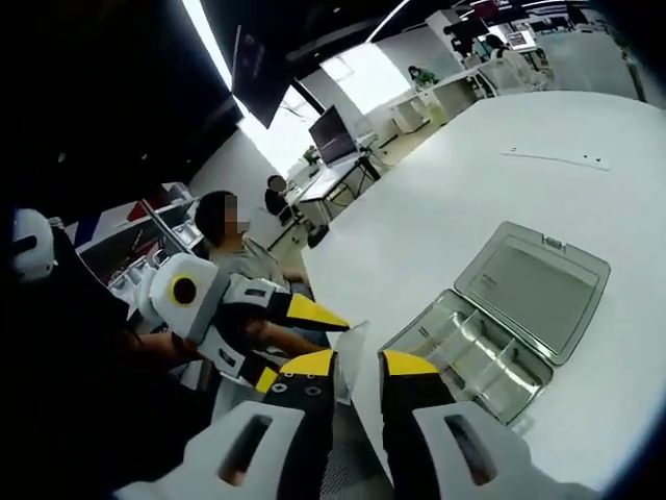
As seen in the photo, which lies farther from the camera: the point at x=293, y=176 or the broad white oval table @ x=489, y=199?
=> The point at x=293, y=176 is farther.
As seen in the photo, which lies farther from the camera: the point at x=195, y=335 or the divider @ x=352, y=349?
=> The point at x=195, y=335 is farther.
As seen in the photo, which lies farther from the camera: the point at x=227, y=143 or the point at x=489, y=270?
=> The point at x=227, y=143 is farther.
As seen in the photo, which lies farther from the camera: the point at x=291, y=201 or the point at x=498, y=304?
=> The point at x=291, y=201 is farther.
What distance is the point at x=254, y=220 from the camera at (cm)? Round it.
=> Close to 434 centimeters.
